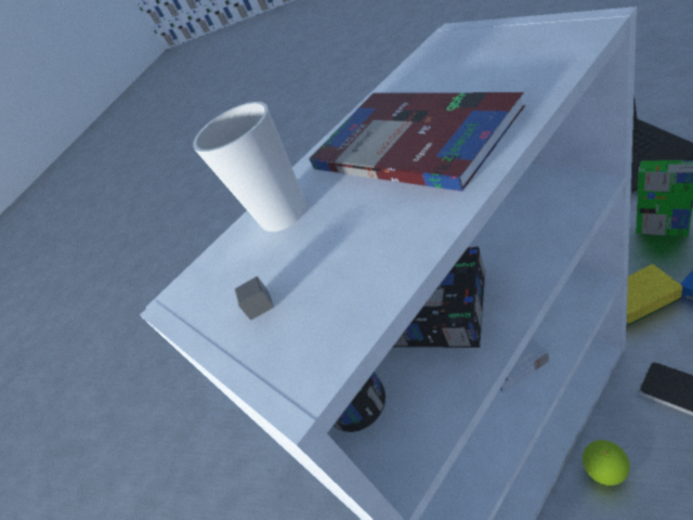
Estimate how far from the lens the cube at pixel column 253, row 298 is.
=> 35.7 cm
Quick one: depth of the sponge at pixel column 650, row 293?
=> 88.8 cm
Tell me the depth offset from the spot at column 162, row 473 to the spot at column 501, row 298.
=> -52.1 cm
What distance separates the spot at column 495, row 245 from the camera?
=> 59.9 cm
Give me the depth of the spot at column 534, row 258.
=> 56.3 cm
